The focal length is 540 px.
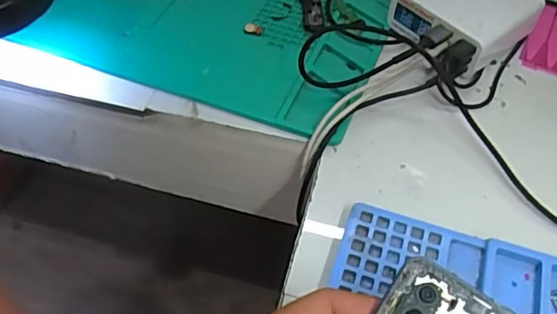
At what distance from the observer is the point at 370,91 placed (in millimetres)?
398

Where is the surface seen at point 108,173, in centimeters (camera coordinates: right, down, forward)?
(-15.9, 1.5, 50.3)

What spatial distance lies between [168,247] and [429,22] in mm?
881

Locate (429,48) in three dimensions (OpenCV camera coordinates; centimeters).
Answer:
(11.6, -8.3, 41.4)

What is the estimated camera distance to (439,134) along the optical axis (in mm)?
400

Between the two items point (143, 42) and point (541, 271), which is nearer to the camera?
point (541, 271)

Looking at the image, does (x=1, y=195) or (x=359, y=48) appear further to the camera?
(x=1, y=195)

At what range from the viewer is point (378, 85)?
0.401 metres

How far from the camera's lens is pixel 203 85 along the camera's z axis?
1.375ft

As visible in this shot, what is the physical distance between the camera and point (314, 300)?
0.261 meters

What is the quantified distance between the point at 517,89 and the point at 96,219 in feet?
3.279

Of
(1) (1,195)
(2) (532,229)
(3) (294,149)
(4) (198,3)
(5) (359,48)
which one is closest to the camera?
(2) (532,229)

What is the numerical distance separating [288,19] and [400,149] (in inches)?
6.37

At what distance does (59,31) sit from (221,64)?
152 mm

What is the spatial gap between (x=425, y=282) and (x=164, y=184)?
28.9cm

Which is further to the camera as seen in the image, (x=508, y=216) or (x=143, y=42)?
(x=143, y=42)

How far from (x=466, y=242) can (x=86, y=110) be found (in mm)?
298

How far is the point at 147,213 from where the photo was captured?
3.907 feet

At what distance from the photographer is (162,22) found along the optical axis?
47.0 centimetres

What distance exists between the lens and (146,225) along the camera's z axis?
46.77 inches

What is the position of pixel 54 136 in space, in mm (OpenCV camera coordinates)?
(-200, -18, 477)

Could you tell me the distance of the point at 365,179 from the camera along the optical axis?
374 mm

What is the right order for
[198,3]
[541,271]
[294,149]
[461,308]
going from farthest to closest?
[198,3]
[294,149]
[541,271]
[461,308]
